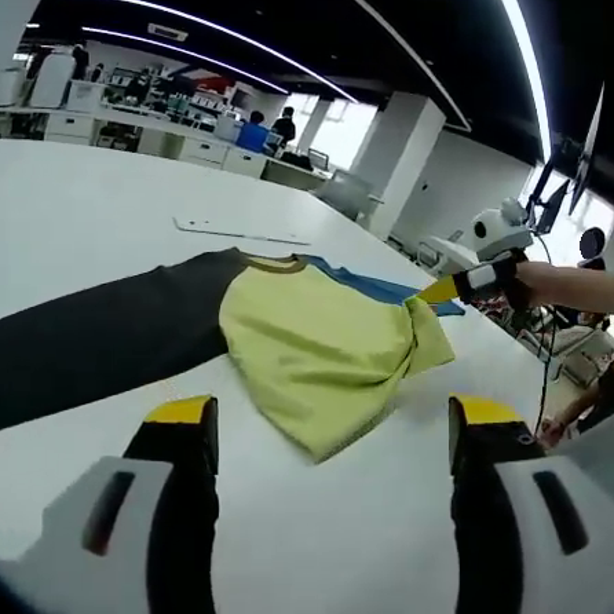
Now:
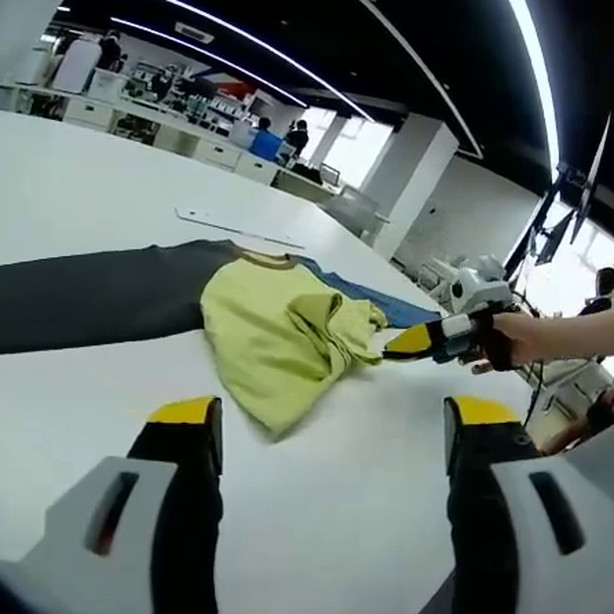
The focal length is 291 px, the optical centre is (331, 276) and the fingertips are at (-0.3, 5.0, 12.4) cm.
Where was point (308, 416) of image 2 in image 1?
[346, 429]
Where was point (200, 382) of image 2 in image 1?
[235, 413]
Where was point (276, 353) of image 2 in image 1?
[305, 367]
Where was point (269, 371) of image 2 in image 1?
[302, 388]
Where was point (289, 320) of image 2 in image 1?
[311, 328]
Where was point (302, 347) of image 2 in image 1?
[329, 356]
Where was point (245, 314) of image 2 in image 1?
[267, 330]
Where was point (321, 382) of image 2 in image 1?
[354, 391]
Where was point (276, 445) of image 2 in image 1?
[317, 465]
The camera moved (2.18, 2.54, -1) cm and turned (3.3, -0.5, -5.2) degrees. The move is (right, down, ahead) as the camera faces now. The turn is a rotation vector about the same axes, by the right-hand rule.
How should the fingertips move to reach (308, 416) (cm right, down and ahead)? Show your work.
In image 1: (346, 429)
Lens distortion: too large to triangulate
Estimated depth ≈ 22.5 cm
Right of the camera ≈ -1.9 cm
Down from the camera ≈ 11.8 cm
From the fingertips = (right, down, depth) − fingertips = (-1.9, 11.8, 22.5) − (-0.3, 5.0, 12.4) = (-1.6, 6.8, 10.1) cm
Between the fingers? no
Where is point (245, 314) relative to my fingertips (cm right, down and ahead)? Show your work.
In image 1: (267, 330)
Lens distortion: small
Corrected for the turn = (267, 330) rotated by (-3.3, 0.5, 5.2) degrees = (263, 341)
Shift in y = 341 − 314 = 27 px
Pixels from centre = 341 − 276 = 65 px
Depth = (focal length × move down − pixels from centre × move ahead) ÷ shift = (291 × 2.54 − 65 × (-1)) ÷ 27 = (739.14 − (-65)) ÷ 27 = 804.14 ÷ 27 = 29.8 cm
Right of the camera ≈ -9.1 cm
Down from the camera ≈ 4.0 cm
From the fingertips = (right, down, depth) − fingertips = (-9.1, 4.0, 29.8) − (-0.3, 5.0, 12.4) = (-8.8, -1.0, 17.4) cm
Between the fingers? no
